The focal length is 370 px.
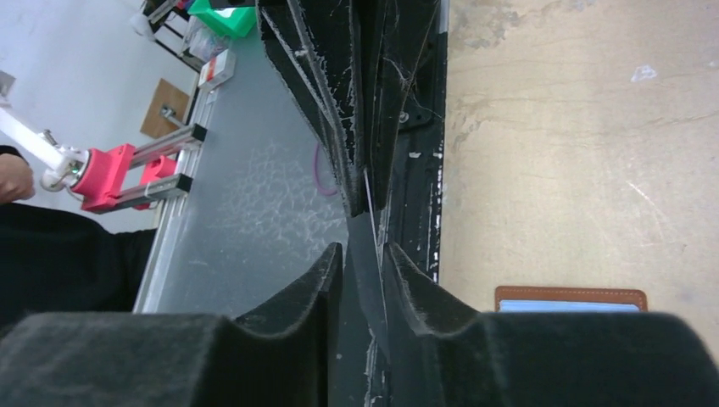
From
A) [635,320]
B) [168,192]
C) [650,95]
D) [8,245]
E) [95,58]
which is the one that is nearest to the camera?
[635,320]

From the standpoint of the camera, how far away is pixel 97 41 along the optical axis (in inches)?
91.13

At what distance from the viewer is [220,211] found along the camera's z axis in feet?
1.996

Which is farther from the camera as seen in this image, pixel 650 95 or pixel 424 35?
pixel 650 95

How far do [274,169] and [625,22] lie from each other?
45.1 cm

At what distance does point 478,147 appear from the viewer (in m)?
0.375

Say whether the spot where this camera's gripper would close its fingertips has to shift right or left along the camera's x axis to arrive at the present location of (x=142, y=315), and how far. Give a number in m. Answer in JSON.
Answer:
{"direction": "left", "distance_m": 0.019}

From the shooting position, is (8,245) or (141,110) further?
(141,110)

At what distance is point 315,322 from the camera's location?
71mm

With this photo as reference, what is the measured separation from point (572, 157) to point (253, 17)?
0.686 m

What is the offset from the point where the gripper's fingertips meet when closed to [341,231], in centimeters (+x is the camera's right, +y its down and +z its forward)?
(-2.8, 1.0, 28.7)

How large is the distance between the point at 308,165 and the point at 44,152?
710 millimetres

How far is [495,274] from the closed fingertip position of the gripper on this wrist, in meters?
0.212

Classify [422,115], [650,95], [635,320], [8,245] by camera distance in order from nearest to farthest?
[635,320], [650,95], [422,115], [8,245]

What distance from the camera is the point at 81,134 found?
223.5 cm

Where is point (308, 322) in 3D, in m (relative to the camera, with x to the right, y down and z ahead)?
(-0.011, 0.021, 0.068)

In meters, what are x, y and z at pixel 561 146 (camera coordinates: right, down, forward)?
(0.173, -0.056, 0.325)

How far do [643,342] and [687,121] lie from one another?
33.7 centimetres

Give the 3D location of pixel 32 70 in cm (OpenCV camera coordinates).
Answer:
(-189.7, -79.0, 207.0)

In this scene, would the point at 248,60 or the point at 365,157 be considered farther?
the point at 248,60

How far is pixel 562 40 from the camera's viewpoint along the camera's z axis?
1.177 ft

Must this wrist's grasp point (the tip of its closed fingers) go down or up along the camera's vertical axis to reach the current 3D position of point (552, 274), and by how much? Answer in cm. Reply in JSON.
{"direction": "down", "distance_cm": 3.7}

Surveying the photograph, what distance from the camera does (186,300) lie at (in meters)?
0.583

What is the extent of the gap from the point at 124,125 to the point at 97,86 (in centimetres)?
27.3

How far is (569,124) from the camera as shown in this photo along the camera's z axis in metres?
0.328

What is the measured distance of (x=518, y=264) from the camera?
31.4cm

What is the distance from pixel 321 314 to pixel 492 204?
29.7 cm
